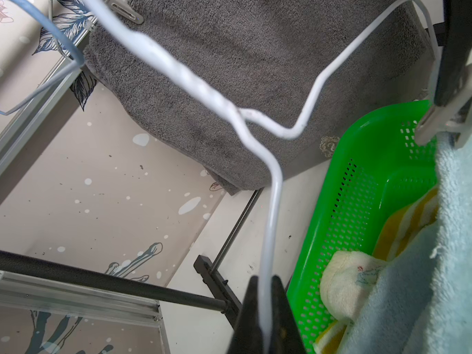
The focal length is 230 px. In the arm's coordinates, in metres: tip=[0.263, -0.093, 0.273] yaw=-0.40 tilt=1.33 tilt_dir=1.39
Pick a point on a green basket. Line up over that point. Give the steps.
Green basket: pixel (381, 173)
Going straight down, the gripper lands at: (395, 336)
Offset right in the picture ≈ 0.025 m (measured in the arm's xy plane; from this camera angle, the point appears left of the landing spot)
Offset up in the picture ≈ 0.188 m
Picture right, in the arm's axes = (cos(yaw), sin(yaw)) = (cos(-0.40), sin(-0.40)) = (0.921, -0.389)
Picture up, in the arm's axes = (-sin(yaw), cos(yaw)) = (0.389, 0.921)
Move = offset right · picture right + offset up · picture up = 0.025 · (0.921, -0.389) + 0.188 · (0.389, 0.921) = (0.096, 0.163) m
New position = tip + move = (0.263, -0.093) + (0.096, 0.163) = (0.359, 0.070) m
Length of the move = √(0.096² + 0.163²) = 0.189 m
Already lined up (within 0.02 m)? 0.189 ≥ 0.02, so no
